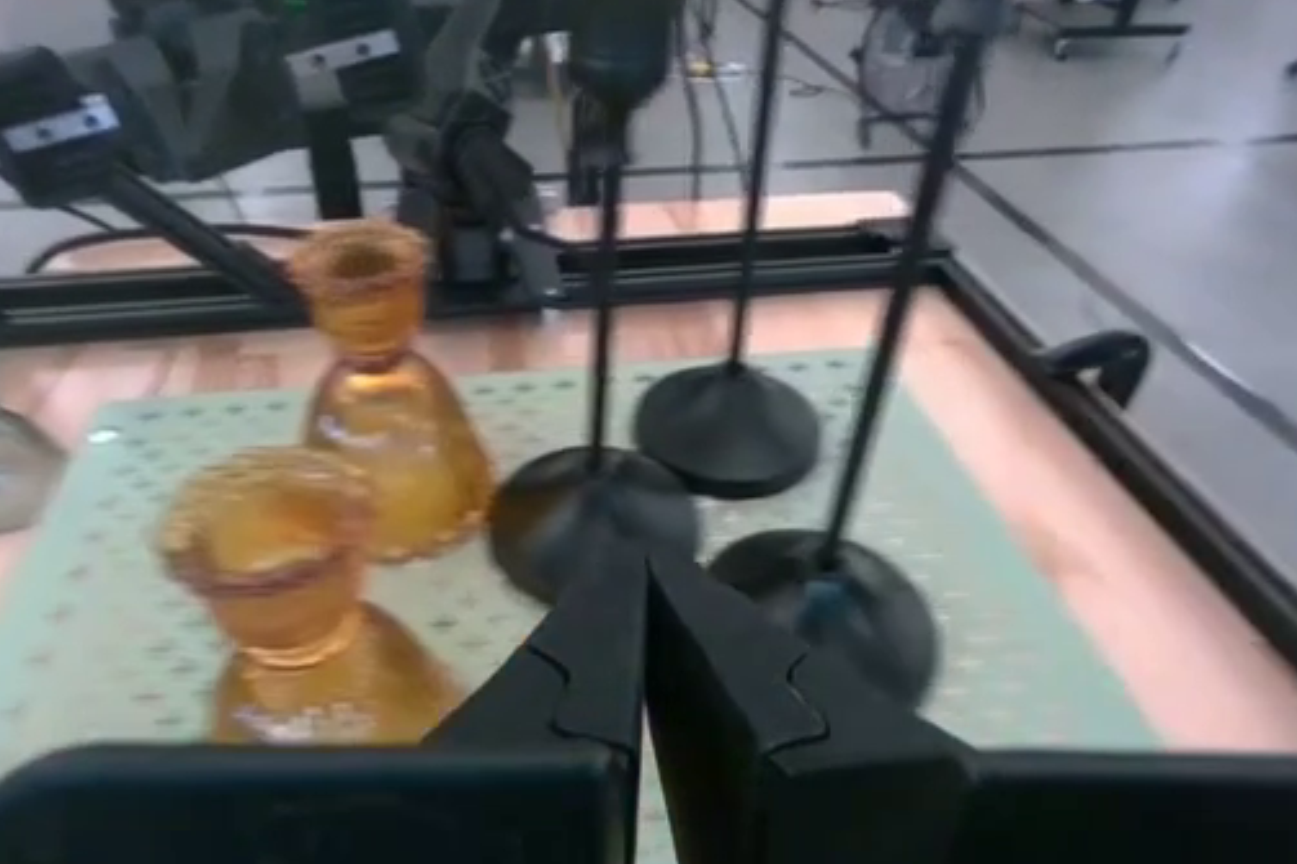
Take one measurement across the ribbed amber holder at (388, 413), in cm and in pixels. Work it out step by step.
Actual size ≈ 10.2 cm
Edge pixels: (332, 224), (427, 556)
Size in pixels = √((427 − 332)² + (556 − 224)²) = 345 px
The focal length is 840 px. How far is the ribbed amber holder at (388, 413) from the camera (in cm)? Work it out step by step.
Distance from the camera = focal length × actual size ÷ size in pixels = 840 × 10.2 ÷ 345 = 24.8 cm
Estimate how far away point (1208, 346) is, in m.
2.228
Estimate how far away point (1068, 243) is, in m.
2.684
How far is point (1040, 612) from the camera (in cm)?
23.9
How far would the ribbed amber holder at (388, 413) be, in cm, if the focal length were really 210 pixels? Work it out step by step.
Distance from the camera = focal length × actual size ÷ size in pixels = 210 × 10.2 ÷ 345 = 6.2 cm
